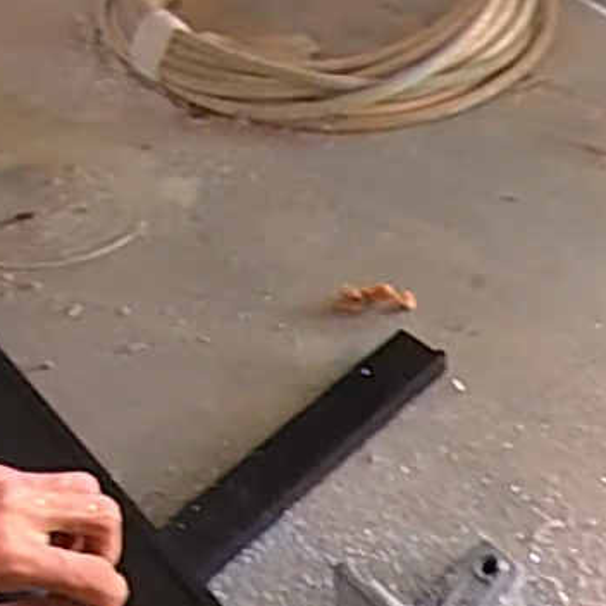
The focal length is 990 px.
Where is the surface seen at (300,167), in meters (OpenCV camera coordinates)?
(-0.002, -0.116, 0.852)

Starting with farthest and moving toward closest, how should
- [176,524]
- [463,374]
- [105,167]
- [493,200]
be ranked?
1. [105,167]
2. [493,200]
3. [463,374]
4. [176,524]

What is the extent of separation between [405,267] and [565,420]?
0.587 ft

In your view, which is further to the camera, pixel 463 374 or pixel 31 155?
pixel 31 155

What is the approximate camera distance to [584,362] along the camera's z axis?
670 millimetres

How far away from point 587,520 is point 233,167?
0.440 m

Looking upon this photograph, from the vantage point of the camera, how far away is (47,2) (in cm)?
113.3

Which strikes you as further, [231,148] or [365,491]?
[231,148]

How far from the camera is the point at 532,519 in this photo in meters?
0.606

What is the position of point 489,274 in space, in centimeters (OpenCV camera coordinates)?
(14.2, -2.2, 74.3)

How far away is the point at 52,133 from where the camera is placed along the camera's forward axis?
935 mm

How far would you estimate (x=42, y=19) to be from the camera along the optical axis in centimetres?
110.1

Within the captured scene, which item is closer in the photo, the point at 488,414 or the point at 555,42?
the point at 488,414

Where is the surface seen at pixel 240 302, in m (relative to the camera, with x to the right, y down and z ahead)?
(-0.047, -0.001, 0.754)

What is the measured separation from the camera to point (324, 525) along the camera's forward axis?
61.6 centimetres

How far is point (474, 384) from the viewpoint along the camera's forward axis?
26.59 inches

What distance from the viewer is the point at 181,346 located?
73.8 centimetres

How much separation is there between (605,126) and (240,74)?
32.8cm

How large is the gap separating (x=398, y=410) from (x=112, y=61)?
1.797 ft

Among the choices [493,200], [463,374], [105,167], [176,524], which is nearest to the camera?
[176,524]

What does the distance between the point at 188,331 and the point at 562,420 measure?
281 mm

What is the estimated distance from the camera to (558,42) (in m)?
0.923

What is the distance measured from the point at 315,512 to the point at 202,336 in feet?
0.583
